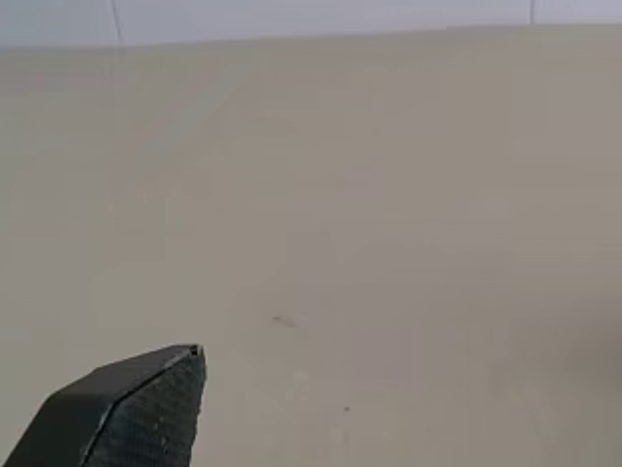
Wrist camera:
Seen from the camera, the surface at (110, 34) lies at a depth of 804 mm.
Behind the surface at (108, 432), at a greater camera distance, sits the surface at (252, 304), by 217 mm.
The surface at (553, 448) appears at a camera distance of 202 mm.
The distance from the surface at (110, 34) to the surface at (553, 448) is 700 mm.
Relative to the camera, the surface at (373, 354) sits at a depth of 251 mm.
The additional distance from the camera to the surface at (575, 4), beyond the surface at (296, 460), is 466 mm.
